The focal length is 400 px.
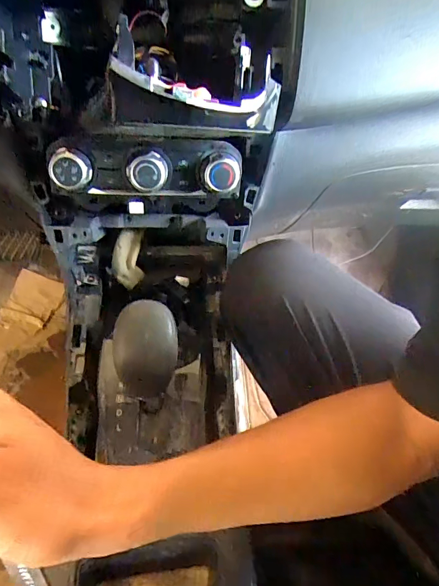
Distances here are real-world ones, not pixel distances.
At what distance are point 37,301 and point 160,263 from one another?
522 mm

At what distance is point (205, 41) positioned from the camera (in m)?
0.513

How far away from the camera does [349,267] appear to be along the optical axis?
1.029 metres

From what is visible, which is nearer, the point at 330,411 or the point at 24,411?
the point at 24,411

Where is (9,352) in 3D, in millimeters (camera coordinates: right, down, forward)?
(-455, 128, 864)

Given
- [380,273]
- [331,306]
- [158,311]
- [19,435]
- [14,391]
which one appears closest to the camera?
[19,435]

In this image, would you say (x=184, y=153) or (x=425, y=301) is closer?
(x=184, y=153)

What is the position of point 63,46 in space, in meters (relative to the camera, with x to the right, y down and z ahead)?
(-0.194, -0.306, 0.495)

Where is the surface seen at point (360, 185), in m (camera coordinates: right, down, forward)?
(0.177, -0.135, 0.502)

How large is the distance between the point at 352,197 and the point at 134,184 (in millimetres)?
292

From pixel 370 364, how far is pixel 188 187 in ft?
0.853

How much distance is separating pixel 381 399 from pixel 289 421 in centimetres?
7.5

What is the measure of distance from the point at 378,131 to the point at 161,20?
0.919ft

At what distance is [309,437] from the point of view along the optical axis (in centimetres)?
29.2

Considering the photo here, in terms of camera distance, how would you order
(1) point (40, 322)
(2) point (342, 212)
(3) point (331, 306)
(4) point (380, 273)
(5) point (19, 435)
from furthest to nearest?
(4) point (380, 273)
(1) point (40, 322)
(2) point (342, 212)
(3) point (331, 306)
(5) point (19, 435)

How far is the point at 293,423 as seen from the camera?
30.1cm

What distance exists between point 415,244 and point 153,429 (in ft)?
2.761

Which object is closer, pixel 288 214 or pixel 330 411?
pixel 330 411

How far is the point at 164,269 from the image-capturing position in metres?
0.546

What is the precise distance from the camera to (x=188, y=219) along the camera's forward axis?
0.489 metres

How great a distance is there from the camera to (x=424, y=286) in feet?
3.437

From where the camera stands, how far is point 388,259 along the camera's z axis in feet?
3.291

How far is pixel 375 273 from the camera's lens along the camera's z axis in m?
1.035
